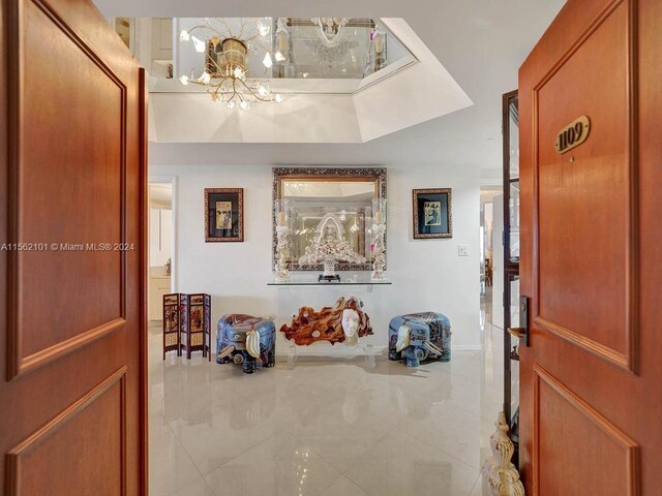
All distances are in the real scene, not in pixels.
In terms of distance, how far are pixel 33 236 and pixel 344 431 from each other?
200 centimetres

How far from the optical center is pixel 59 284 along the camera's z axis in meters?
0.71

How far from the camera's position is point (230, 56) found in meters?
2.32

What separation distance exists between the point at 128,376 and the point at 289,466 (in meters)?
1.14

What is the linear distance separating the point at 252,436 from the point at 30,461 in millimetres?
1488

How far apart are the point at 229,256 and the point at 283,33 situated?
99.7 inches

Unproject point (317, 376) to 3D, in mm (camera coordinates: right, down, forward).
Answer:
(-140, 1294, 2723)

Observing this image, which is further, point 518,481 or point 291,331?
point 291,331

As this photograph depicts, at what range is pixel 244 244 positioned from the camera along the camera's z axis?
3.40m

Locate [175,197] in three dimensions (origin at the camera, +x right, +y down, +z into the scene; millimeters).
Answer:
(-1934, -623, 3365)

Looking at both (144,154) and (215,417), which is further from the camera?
(215,417)

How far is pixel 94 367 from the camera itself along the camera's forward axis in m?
0.83

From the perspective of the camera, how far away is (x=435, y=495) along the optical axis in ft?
4.75

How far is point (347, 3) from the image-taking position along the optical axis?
1.24 m

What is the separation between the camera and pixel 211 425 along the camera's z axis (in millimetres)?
1979

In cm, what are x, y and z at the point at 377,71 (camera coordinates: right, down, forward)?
(41, -157, 242)

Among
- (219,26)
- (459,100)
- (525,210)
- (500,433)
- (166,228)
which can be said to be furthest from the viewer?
(166,228)

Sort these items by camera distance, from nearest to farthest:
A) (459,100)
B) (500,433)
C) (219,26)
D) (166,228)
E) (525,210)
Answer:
(525,210) < (500,433) < (459,100) < (219,26) < (166,228)

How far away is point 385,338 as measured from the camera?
338cm

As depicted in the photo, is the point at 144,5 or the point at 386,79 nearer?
the point at 144,5

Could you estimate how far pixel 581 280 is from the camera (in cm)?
78

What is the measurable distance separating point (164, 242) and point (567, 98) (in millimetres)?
5741

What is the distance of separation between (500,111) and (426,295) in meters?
2.13
